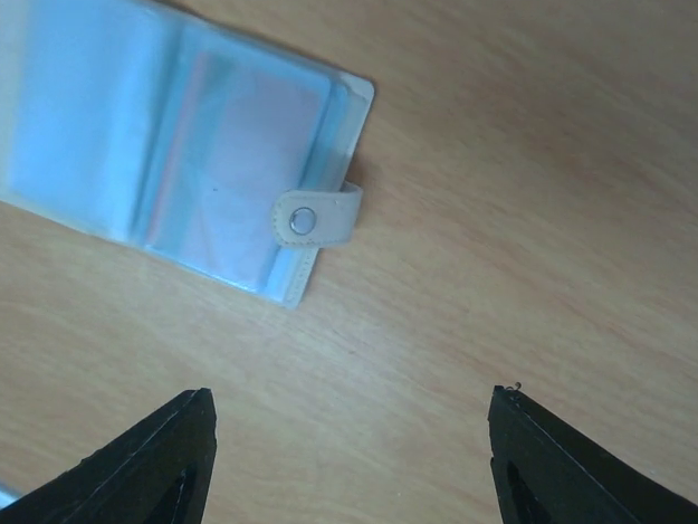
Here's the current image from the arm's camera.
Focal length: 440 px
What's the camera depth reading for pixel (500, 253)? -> I'd say 19.4cm.
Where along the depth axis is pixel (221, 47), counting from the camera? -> The camera is 17.4cm from pixel (221, 47).
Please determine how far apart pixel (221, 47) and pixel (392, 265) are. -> Approximately 11.5cm.
